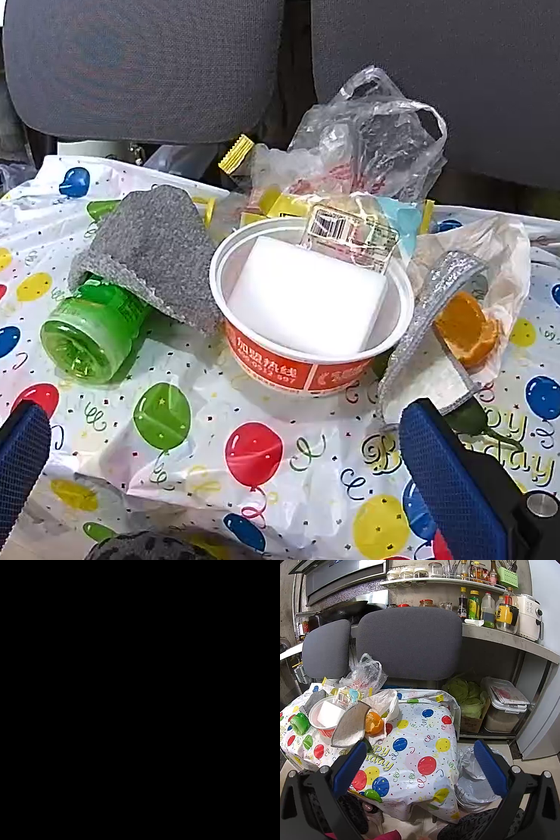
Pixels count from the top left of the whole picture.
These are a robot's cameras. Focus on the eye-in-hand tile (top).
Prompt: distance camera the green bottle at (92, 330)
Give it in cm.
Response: roughly 32.3 cm

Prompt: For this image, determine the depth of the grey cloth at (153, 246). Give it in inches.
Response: roughly 15.4 in

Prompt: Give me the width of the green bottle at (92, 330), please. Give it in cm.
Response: roughly 6.8 cm

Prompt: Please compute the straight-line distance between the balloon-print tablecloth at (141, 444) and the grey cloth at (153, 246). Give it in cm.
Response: roughly 16.2 cm

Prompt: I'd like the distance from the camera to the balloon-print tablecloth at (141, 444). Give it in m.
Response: roughly 0.325 m

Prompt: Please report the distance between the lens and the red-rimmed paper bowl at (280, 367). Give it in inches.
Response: roughly 11.6 in

